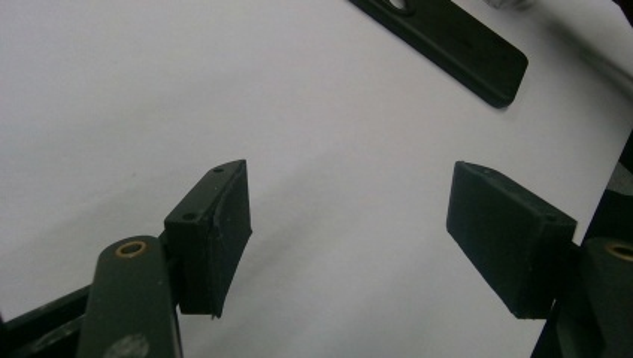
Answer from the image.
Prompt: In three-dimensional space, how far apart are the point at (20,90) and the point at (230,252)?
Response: 14.0 centimeters

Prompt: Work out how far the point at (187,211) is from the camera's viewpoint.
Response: 7.2 centimeters

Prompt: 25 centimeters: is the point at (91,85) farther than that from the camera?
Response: No

